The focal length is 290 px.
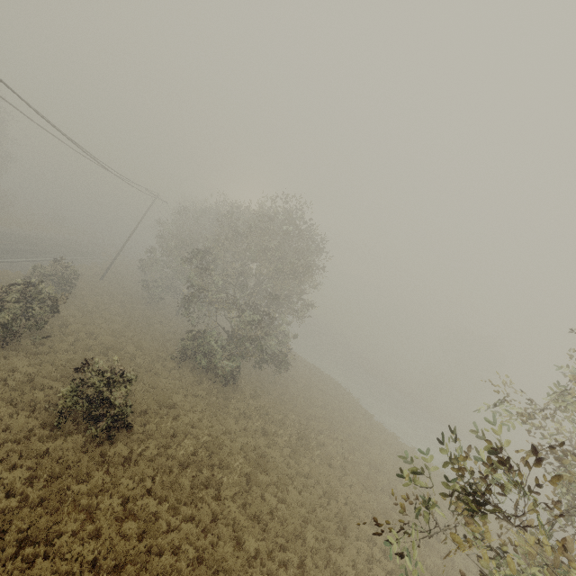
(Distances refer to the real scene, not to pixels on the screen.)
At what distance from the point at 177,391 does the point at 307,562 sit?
11340 millimetres

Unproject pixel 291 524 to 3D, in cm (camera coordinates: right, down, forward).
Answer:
(12, 936, 1141)

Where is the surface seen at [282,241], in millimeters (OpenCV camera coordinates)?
(-451, -3576, 22219)

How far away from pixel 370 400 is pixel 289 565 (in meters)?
33.1

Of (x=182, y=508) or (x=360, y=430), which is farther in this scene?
(x=360, y=430)

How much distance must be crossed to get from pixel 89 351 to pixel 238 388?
999 centimetres

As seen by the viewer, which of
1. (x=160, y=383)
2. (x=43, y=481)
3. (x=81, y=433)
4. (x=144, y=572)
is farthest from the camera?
(x=160, y=383)

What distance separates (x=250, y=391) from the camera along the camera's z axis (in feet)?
69.3

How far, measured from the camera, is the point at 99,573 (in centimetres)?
744

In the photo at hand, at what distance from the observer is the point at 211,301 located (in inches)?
890

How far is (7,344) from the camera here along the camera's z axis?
13.8 m

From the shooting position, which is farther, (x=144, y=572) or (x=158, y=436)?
(x=158, y=436)

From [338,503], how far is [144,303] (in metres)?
28.0

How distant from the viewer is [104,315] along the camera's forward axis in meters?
23.6

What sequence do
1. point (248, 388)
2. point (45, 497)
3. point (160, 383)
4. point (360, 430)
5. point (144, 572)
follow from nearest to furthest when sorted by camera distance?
point (144, 572), point (45, 497), point (160, 383), point (248, 388), point (360, 430)

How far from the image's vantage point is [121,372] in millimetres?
11805

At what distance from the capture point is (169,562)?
321 inches

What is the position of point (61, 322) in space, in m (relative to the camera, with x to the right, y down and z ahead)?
(-14.76, 2.26, 18.78)

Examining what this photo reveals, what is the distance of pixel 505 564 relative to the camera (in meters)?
4.36

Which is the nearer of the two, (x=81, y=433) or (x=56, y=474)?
(x=56, y=474)
